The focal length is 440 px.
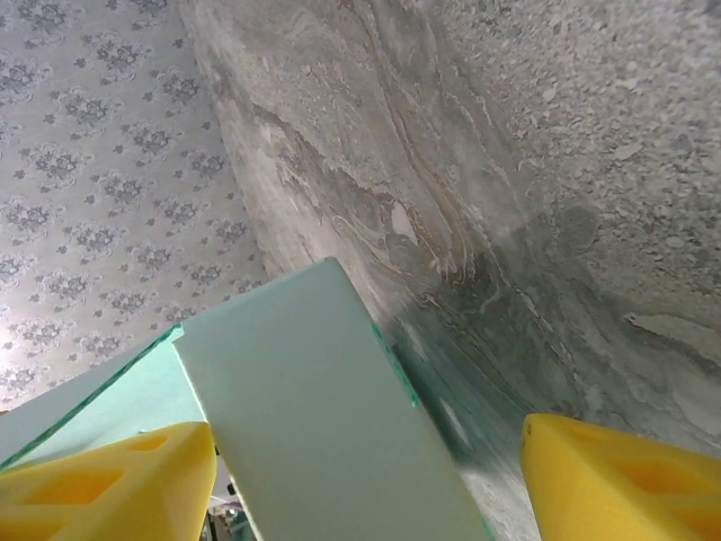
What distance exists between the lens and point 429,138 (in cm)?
15.4

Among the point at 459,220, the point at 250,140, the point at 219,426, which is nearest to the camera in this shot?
the point at 219,426

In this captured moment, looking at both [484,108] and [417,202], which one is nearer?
[484,108]

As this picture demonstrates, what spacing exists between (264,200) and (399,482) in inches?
17.21

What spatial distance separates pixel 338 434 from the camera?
10.5cm

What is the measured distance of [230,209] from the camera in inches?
28.33

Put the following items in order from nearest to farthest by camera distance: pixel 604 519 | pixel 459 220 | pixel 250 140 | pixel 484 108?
1. pixel 604 519
2. pixel 484 108
3. pixel 459 220
4. pixel 250 140

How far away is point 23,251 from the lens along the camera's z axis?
2.048ft

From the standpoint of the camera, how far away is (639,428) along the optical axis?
114 mm

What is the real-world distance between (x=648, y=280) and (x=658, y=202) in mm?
18

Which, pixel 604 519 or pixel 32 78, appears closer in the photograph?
pixel 604 519

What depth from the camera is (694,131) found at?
7.7 centimetres

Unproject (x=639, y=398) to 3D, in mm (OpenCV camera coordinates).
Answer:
(70, 32, 110)

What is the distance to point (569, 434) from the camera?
7.9 cm

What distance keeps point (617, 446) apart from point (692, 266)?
4.0 centimetres

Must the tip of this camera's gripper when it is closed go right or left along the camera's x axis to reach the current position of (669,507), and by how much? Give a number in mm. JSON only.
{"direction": "right", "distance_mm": 39}

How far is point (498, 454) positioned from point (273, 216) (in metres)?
0.371

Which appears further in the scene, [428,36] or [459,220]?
[459,220]

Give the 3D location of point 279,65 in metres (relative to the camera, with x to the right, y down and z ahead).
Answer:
(-0.052, -0.130, 0.276)

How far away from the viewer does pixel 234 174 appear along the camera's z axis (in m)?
0.648

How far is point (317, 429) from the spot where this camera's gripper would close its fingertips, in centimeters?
1.6

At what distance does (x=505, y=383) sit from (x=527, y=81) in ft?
0.359

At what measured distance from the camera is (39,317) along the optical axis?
26.13 inches

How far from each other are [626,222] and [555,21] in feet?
0.150

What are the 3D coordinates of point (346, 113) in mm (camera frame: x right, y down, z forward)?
(-7, -75, 209)

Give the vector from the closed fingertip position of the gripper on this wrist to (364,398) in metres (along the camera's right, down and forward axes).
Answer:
(0.000, -0.004, 0.016)

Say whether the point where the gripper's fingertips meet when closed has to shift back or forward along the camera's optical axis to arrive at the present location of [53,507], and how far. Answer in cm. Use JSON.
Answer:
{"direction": "back", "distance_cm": 3.4}
